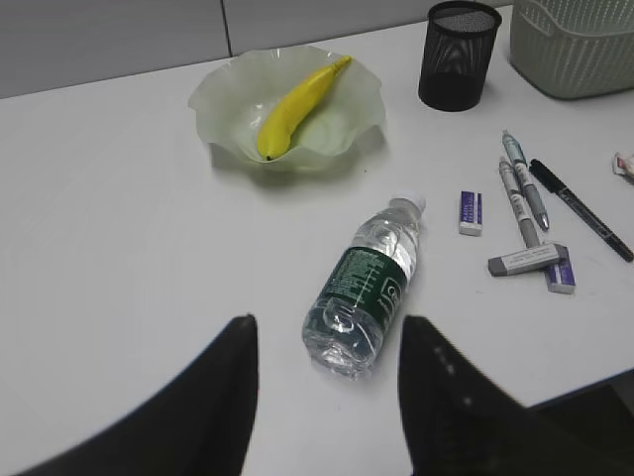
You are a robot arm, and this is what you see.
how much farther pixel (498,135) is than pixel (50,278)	12.9 centimetres
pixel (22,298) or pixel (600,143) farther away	pixel (600,143)
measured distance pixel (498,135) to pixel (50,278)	49.2 centimetres
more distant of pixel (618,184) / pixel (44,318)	pixel (618,184)
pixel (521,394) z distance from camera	36.1 centimetres
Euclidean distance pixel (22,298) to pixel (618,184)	58.3 centimetres
